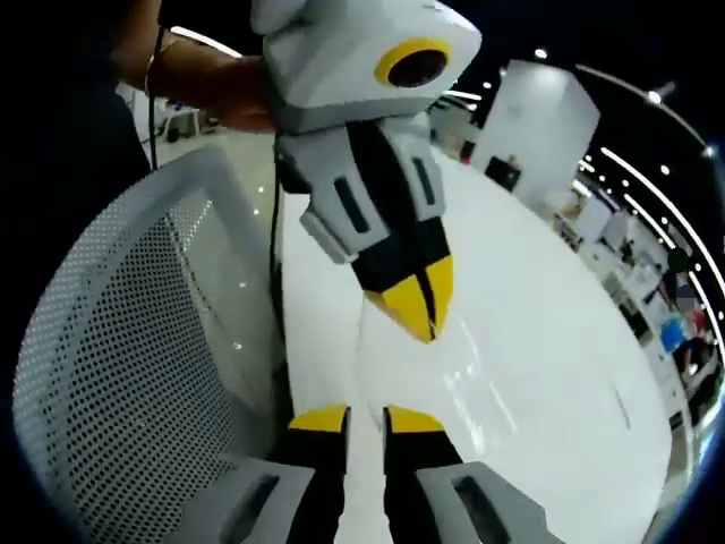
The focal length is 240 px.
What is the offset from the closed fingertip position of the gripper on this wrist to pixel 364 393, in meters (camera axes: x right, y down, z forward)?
(-0.011, 0.036, 0.072)

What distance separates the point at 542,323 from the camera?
1.115ft

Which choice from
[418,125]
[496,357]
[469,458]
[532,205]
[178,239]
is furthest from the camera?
[532,205]

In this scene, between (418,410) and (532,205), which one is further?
(532,205)

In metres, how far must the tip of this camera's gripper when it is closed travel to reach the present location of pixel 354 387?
0.083

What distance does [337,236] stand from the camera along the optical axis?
110mm

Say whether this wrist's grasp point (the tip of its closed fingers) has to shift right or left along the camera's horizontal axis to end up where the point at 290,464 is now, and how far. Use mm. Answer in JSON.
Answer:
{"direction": "left", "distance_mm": 34}

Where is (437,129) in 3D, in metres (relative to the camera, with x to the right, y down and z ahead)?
(1.585, -3.437, 4.096)

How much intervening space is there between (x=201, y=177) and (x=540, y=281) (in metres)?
0.642

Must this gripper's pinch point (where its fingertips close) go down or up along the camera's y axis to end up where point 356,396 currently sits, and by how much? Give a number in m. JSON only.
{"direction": "down", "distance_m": 0.037}

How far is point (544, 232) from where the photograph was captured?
0.814m

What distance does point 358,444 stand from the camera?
165mm

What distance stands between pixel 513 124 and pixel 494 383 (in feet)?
10.385

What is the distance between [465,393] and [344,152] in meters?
0.241

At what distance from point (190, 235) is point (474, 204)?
0.784 m

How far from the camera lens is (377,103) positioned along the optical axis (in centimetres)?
7.9

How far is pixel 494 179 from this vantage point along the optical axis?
7.178ft

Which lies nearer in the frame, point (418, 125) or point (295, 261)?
point (418, 125)

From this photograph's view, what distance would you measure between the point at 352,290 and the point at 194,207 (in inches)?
7.71

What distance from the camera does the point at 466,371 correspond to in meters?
0.240

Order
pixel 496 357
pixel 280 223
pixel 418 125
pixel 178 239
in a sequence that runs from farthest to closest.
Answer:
pixel 280 223, pixel 496 357, pixel 178 239, pixel 418 125

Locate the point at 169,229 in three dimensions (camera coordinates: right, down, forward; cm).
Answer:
(-14.8, -4.7, 13.4)

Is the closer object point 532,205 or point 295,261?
point 295,261

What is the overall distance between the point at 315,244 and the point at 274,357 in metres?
0.176

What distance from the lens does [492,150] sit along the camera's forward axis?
232.5 cm

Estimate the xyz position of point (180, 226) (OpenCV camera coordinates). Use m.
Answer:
(-0.148, -0.052, 0.147)

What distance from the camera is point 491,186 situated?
1119 millimetres
